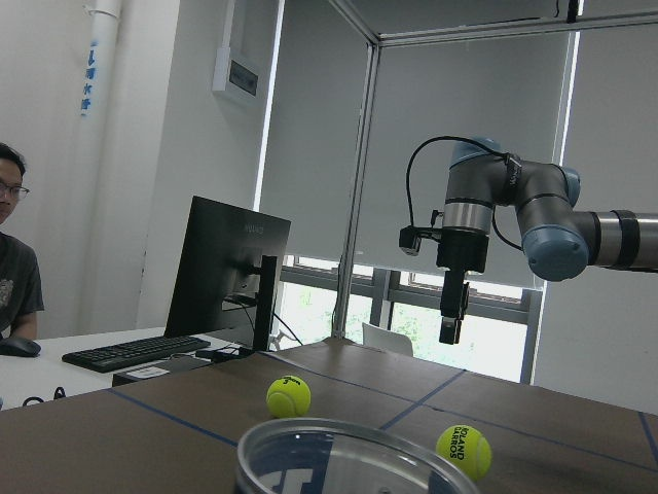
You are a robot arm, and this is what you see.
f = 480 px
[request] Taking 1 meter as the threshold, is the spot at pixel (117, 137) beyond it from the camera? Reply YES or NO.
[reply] YES
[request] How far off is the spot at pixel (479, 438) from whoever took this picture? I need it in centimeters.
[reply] 61.5 centimeters
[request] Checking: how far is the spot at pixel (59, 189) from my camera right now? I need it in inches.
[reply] 95.9 inches
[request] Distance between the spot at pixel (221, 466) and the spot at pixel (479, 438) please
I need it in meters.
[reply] 0.326 meters
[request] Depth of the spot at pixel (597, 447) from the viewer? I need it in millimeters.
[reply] 813 millimeters
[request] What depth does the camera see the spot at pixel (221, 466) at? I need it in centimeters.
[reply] 57.0 centimeters
